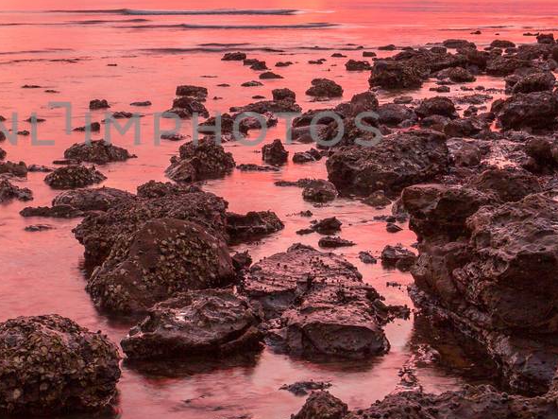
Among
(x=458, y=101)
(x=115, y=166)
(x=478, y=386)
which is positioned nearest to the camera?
(x=478, y=386)

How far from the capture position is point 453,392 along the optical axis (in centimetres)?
966

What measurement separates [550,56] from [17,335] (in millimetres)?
52469

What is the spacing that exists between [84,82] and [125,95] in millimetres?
7165

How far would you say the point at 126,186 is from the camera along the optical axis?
24035mm

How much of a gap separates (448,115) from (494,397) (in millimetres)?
25941

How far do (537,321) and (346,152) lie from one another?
12.2m

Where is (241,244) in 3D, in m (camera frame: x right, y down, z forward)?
(-0.73, 0.64, 18.80)

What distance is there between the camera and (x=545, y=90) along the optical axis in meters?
33.0

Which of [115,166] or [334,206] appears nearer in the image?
[334,206]

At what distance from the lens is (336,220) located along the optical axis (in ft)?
65.9

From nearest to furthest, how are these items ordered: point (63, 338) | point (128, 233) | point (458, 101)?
1. point (63, 338)
2. point (128, 233)
3. point (458, 101)

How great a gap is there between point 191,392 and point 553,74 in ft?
138

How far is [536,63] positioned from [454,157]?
30.8 meters

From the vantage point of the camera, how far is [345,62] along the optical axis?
200ft

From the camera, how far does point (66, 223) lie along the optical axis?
2064 cm

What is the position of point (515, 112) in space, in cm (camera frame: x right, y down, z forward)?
(725, -307, 3171)

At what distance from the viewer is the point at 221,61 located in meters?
62.4

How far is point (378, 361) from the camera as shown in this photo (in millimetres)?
13303

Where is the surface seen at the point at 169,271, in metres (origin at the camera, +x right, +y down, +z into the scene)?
(-1.70, 0.96, 15.37)

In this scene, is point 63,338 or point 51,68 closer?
point 63,338

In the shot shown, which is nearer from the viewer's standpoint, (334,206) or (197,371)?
(197,371)

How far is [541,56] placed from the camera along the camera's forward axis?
5989 centimetres
